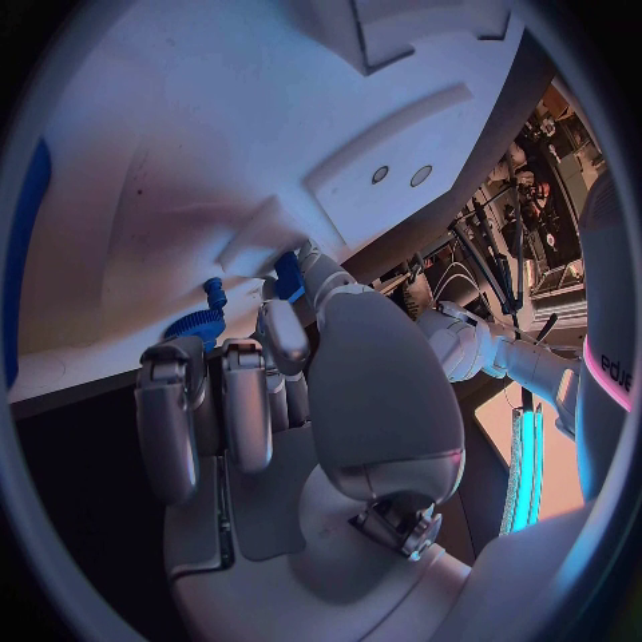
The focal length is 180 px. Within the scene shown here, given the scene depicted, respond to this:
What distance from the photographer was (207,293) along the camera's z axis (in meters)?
0.11

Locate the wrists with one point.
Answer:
[327,276]

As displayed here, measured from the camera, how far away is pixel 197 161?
4.5 centimetres

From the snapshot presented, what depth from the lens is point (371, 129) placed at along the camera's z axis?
6.8cm

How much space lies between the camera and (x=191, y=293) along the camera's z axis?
109mm

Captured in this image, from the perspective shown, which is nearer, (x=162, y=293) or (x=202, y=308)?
(x=162, y=293)

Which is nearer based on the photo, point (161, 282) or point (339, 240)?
point (161, 282)

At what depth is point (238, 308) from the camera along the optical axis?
0.600ft

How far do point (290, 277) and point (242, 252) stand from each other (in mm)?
37

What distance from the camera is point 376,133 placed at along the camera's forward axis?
69 millimetres

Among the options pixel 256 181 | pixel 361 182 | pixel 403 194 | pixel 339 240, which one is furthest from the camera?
pixel 339 240

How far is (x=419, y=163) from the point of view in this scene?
98 millimetres

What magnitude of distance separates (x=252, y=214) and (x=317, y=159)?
4.0 cm

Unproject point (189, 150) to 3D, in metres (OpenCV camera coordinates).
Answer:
(-0.042, -0.045, 0.040)

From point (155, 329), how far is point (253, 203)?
11.8cm

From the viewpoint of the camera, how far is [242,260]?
0.339 ft

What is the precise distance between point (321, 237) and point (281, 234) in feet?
0.16

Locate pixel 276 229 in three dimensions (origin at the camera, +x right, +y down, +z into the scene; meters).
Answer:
(-0.023, -0.042, 0.098)
